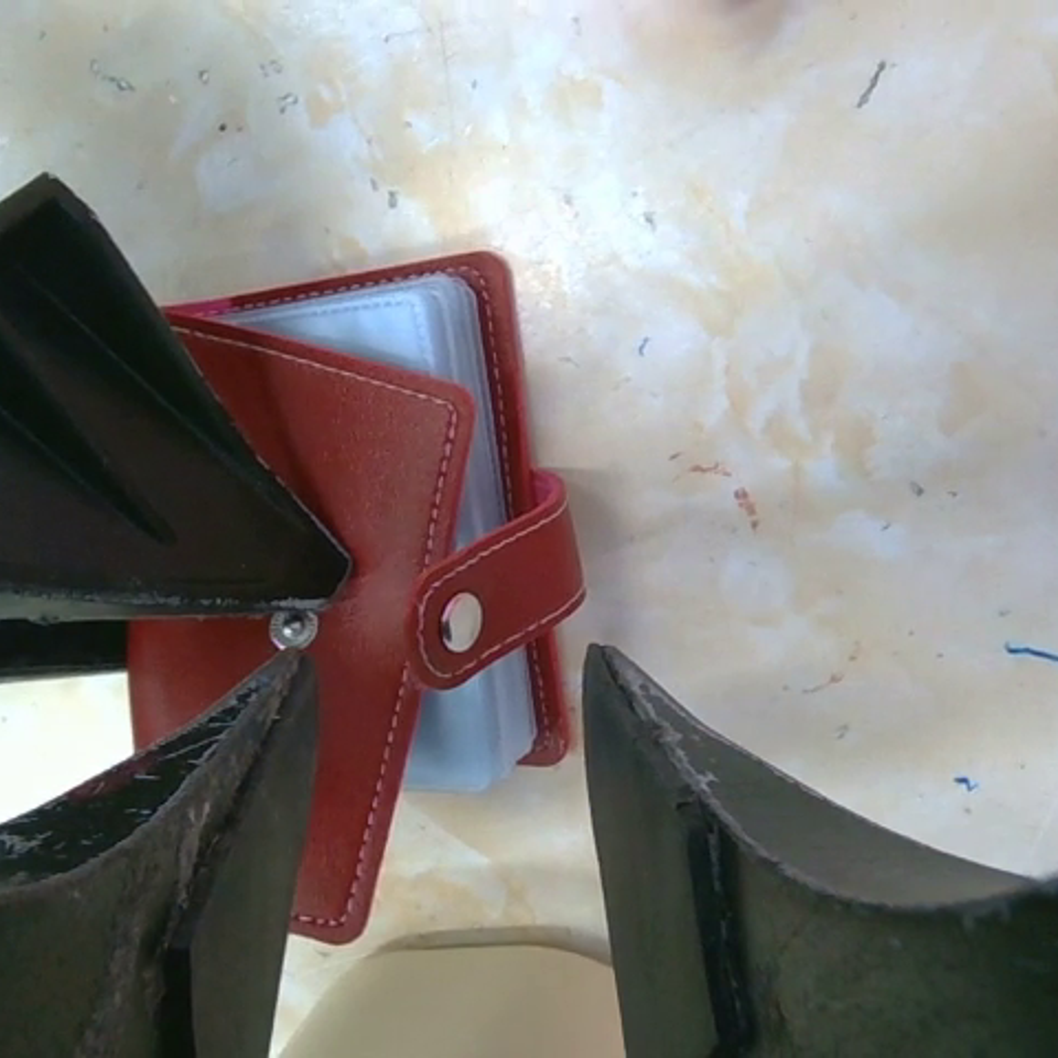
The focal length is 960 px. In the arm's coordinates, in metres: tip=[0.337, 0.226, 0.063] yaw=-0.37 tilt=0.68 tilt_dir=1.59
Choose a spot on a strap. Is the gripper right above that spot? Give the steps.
Strap: pixel (503, 589)
Spot straight below the gripper: (449, 666)
Offset right in the image ~ 0.005 m
Offset up in the image ~ 0.011 m
Image right, in the arm's axes = (cos(yaw), sin(yaw)) = (cos(-0.37), sin(-0.37)) = (0.932, -0.362)
Image up, in the arm's axes = (-sin(yaw), cos(yaw)) = (0.362, 0.932)
Move = offset right * image right + offset up * image up = 0.005 * (0.932, -0.362) + 0.011 * (0.362, 0.932) = (0.009, 0.008) m
New position = tip + move = (0.337, 0.226) + (0.009, 0.008) = (0.346, 0.234) m
Length of the move = sqrt(0.009**2 + 0.008**2) = 0.012 m
Lined up (within 0.02 m)? 0.012 < 0.02, so yes
